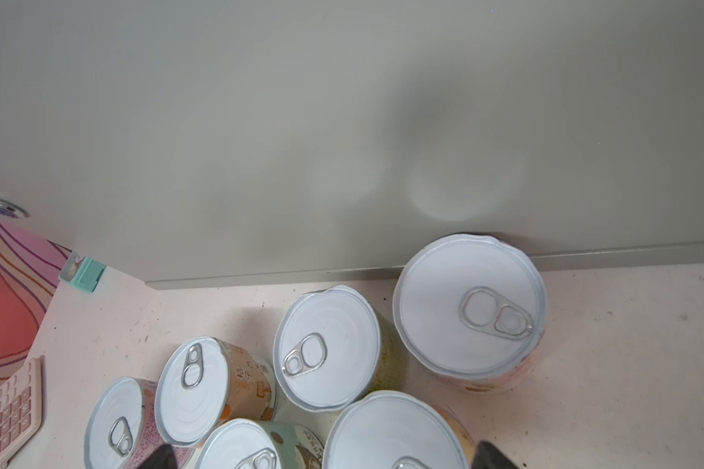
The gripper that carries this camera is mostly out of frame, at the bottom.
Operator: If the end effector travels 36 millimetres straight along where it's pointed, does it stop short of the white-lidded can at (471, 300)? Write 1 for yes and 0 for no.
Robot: 1
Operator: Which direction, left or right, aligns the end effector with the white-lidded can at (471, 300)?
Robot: right
